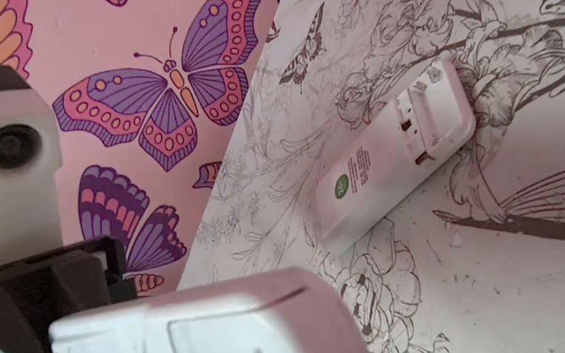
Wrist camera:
Range to the surface at (x=231, y=69)? Measure in inches. Digits only.
25.8
Is the surface at (x=409, y=133) nearer than 17 inches to the camera or not? Answer yes or no.
yes
Answer this for the image: the surface at (x=447, y=214) closer to the camera than the surface at (x=555, y=218)? Answer yes or no.
no
The surface at (x=487, y=321) and the surface at (x=211, y=231): which one is nearer to the camera?
surface at (x=487, y=321)
